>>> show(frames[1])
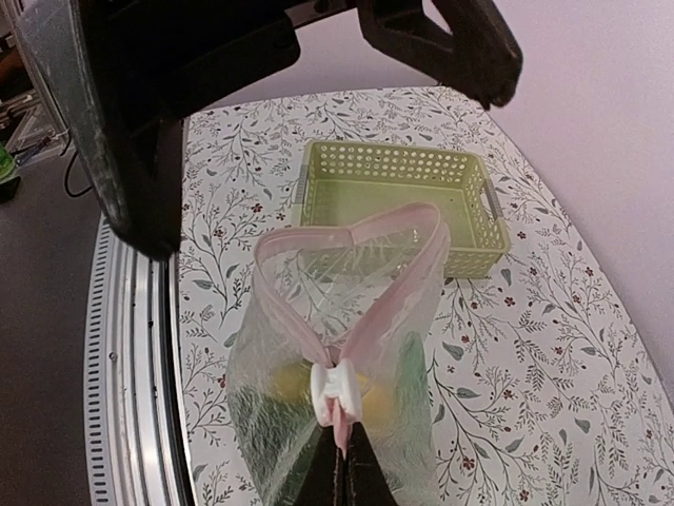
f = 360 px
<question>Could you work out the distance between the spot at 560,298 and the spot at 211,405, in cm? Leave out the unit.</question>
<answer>53.2</answer>
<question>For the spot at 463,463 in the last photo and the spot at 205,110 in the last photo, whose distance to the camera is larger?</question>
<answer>spot at 205,110 in the last photo</answer>
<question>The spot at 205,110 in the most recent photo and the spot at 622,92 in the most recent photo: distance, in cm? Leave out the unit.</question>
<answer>85.1</answer>
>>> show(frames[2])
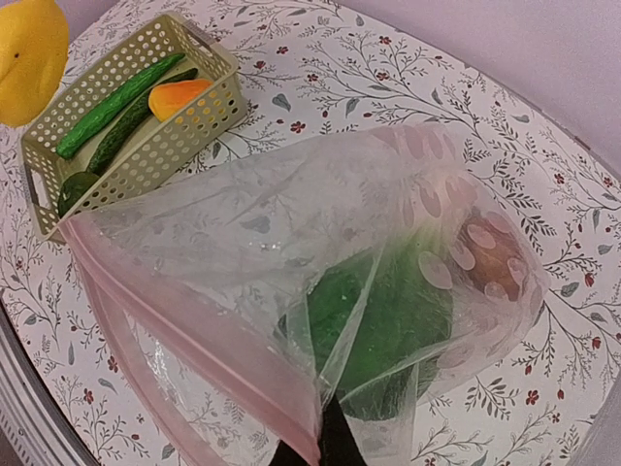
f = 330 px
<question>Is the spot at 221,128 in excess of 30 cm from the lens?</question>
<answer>Yep</answer>
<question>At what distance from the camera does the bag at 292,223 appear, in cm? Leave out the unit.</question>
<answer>30.4</answer>
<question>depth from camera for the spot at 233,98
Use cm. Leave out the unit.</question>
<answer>34.6</answer>
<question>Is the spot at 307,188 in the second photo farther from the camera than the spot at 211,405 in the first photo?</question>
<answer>Nope</answer>
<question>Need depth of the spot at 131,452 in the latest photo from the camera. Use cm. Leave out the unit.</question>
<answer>27.7</answer>
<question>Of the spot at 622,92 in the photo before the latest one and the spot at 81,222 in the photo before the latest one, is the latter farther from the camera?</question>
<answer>Yep</answer>
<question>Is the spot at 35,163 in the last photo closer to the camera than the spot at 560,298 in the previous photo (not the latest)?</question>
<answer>Yep</answer>
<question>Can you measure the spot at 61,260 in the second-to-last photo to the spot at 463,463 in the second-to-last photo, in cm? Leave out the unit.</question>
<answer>69.0</answer>
